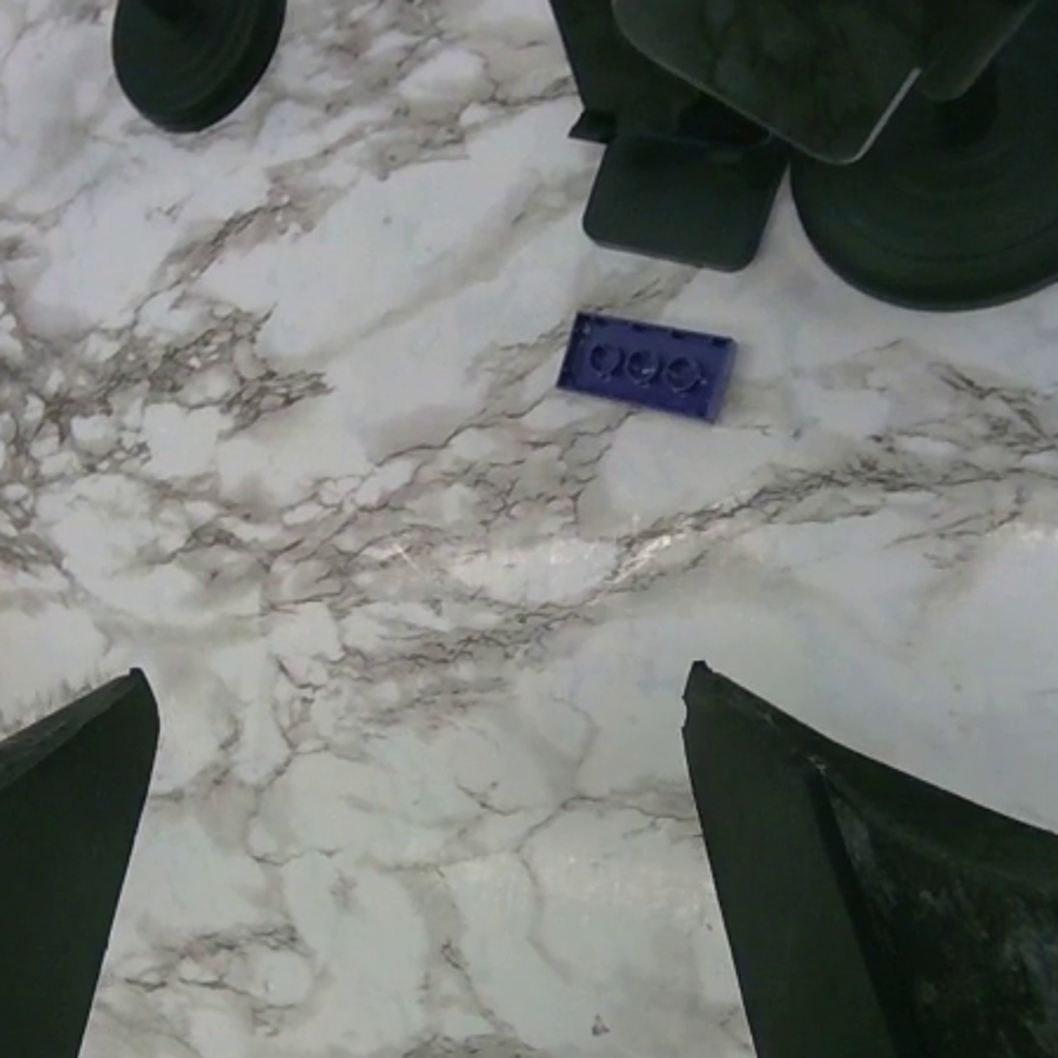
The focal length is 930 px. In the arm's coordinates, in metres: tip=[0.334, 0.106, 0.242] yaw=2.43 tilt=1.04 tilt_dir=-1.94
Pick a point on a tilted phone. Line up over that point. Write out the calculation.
Tilted phone: at (798, 71)
Spot straight below the gripper: (739, 661)
Error right in the picture ~ 0.051 m
Error up in the picture ~ 0.130 m
Picture right, in the arm's axes = (cos(yaw), sin(yaw)) = (cos(2.43), sin(2.43)) = (-0.757, 0.653)
Picture up, in the arm's axes = (-sin(yaw), cos(yaw)) = (-0.653, -0.757)
Move = error right * picture right + error up * picture up = 0.051 * (-0.757, 0.653) + 0.130 * (-0.653, -0.757) = (-0.123, -0.065) m
Target = tip + move = (0.334, 0.106) + (-0.123, -0.065) = (0.211, 0.041) m
Length of the move = sqrt((-0.123)**2 + (-0.065)**2) = 0.139 m
Lined up to begin with (within 0.02 m)? 0.139 >= 0.02, so no
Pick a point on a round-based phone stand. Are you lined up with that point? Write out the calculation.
Round-based phone stand: at (1014, 165)
Spot straight below the gripper: (739, 661)
Error right in the picture ~ 0.097 m
Error up in the picture ~ 0.157 m
Picture right, in the arm's axes = (cos(yaw), sin(yaw)) = (cos(2.43), sin(2.43)) = (-0.757, 0.653)
Picture up, in the arm's axes = (-sin(yaw), cos(yaw)) = (-0.653, -0.757)
Move = error right * picture right + error up * picture up = 0.097 * (-0.757, 0.653) + 0.157 * (-0.653, -0.757) = (-0.176, -0.056) m
Target = tip + move = (0.334, 0.106) + (-0.176, -0.056) = (0.158, 0.050) m
Length of the move = sqrt((-0.176)**2 + (-0.056)**2) = 0.185 m
Lined up (within 0.02 m)? 0.185 >= 0.02, so no
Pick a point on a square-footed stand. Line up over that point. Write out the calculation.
Square-footed stand: at (680, 208)
Spot straight below the gripper: (739, 661)
Error right in the picture ~ -0.013 m
Error up in the picture ~ 0.174 m
Picture right, in the arm's axes = (cos(yaw), sin(yaw)) = (cos(2.43), sin(2.43)) = (-0.757, 0.653)
Picture up, in the arm's axes = (-sin(yaw), cos(yaw)) = (-0.653, -0.757)
Move = error right * picture right + error up * picture up = -0.013 * (-0.757, 0.653) + 0.174 * (-0.653, -0.757) = (-0.104, -0.140) m
Target = tip + move = (0.334, 0.106) + (-0.104, -0.140) = (0.230, -0.034) m
Length of the move = sqrt((-0.104)**2 + (-0.140)**2) = 0.174 m
Lined up to begin with (within 0.02 m)? 0.174 >= 0.02, so no
